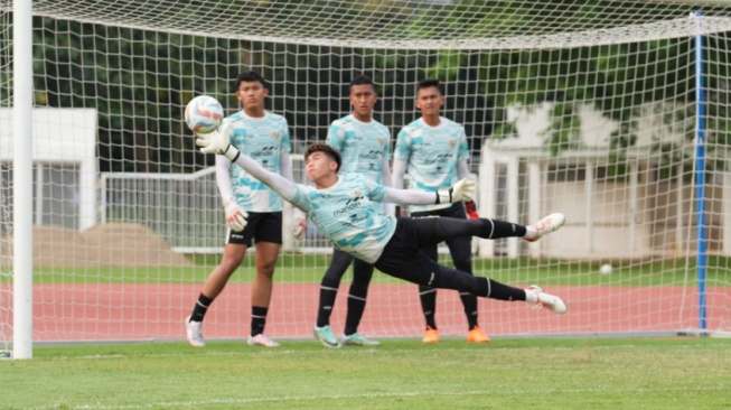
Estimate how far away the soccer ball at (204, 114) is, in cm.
1662.5
